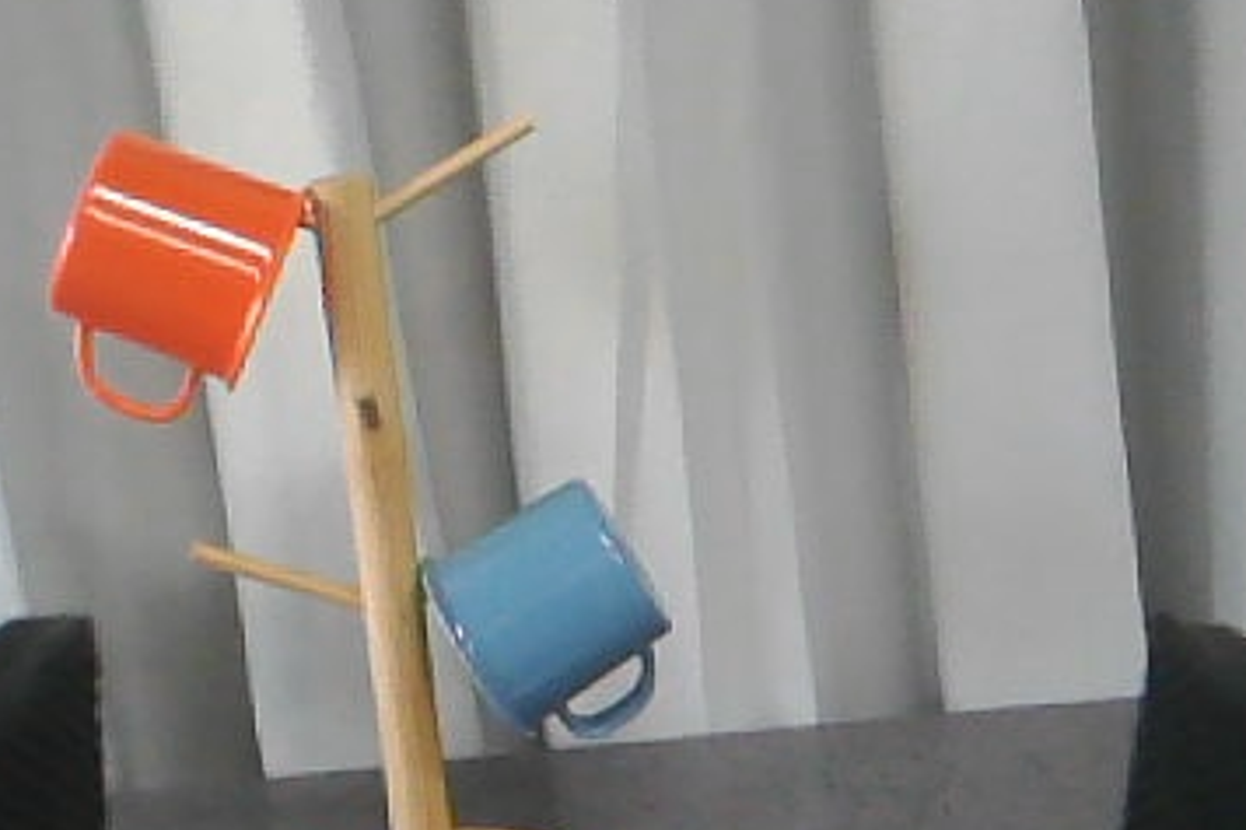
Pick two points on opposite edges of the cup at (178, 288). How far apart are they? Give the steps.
Real size ~ 7.1 cm
Edges: (61, 242), (259, 321)
Size in the image = sqrt((259 - 61)**2 + (321 - 242)**2) = 213 px
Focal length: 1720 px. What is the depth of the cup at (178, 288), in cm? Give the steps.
Depth = focal length * real size / size in the image = 1720 * 7.1 / 213 = 57.3 cm
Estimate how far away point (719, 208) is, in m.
0.748
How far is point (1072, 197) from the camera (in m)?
0.735
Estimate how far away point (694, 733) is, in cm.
80.2
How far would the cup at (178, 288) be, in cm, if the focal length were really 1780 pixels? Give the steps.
Depth = focal length * real size / size in the image = 1780 * 7.1 / 213 = 59.3 cm
